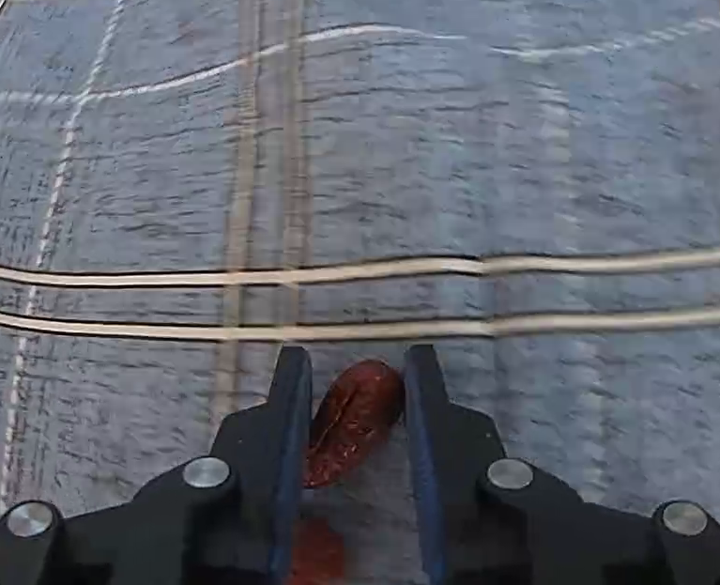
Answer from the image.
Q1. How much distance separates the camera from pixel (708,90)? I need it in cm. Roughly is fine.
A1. Estimated at 14 cm.

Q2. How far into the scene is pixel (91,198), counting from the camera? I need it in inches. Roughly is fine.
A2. 7 in from the camera.

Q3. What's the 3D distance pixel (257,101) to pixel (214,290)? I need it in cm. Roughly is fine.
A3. Somewhere around 6 cm.

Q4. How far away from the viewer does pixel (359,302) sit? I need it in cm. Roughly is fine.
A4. Looks like 14 cm.

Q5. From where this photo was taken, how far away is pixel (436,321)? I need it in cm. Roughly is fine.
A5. 13 cm or so.

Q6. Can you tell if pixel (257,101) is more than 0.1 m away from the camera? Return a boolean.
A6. true

